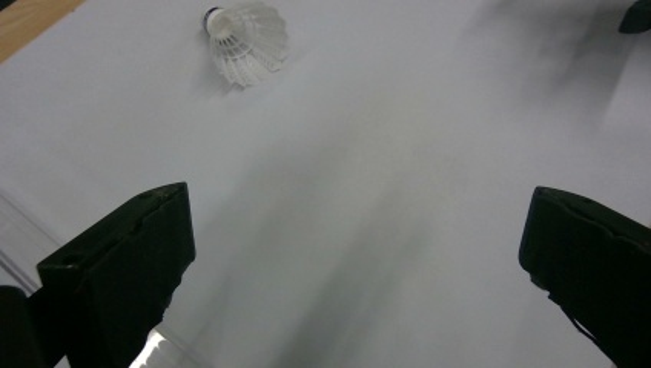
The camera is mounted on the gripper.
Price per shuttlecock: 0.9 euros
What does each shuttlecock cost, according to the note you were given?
0.9 euros
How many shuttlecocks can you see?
I can see one shuttlecock.
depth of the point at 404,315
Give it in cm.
roughly 20.1 cm
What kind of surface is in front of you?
It is a smooth, plain, light grey or white surface with soft shadows on it.
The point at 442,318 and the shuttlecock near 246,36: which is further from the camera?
the shuttlecock near 246,36
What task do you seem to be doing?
I seem to be getting ready to pick up a shuttlecock with my open gripper.
